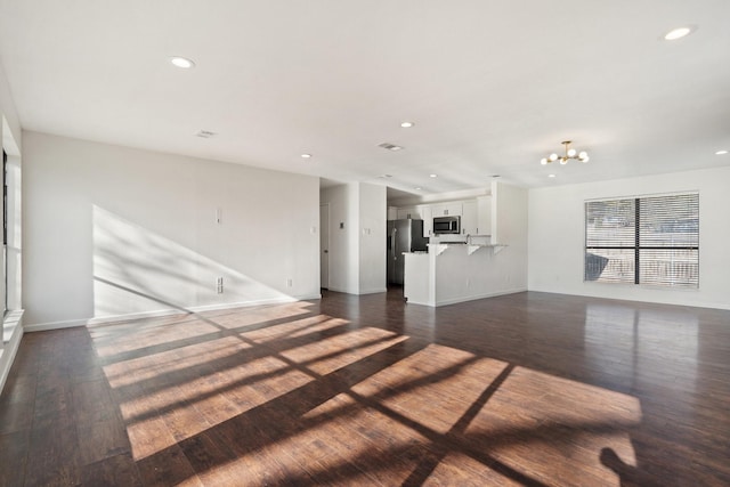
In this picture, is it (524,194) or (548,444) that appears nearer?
(548,444)

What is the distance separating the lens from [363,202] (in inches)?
321

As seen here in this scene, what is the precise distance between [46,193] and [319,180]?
14.6 feet

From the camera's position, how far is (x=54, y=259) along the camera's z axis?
15.7 feet

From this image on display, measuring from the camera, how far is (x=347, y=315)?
229 inches

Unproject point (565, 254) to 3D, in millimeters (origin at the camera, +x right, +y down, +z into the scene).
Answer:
(4668, 266, 8617)

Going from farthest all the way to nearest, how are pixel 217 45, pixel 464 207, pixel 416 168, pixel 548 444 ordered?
pixel 464 207 > pixel 416 168 > pixel 217 45 > pixel 548 444

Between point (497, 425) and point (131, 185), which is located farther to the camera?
point (131, 185)

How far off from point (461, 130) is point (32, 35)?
3.96 meters

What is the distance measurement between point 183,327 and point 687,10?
5.69 meters

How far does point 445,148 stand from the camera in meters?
5.33

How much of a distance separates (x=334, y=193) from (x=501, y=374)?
624 cm

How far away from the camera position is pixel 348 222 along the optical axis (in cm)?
833

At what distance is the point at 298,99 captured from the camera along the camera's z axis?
3.56 metres

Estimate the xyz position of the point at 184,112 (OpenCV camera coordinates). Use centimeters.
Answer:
(-192, -139, 393)

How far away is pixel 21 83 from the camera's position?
3266mm

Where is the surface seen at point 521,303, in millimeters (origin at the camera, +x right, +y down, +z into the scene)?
(3042, 1173, 7168)

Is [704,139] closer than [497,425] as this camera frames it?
No

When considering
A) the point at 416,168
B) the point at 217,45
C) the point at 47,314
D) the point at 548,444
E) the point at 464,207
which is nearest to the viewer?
the point at 548,444

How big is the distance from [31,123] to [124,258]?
194 cm

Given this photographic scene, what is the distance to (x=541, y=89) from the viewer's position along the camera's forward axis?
10.8 feet

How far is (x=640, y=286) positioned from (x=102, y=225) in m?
9.70

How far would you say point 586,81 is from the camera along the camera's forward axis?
3.13m
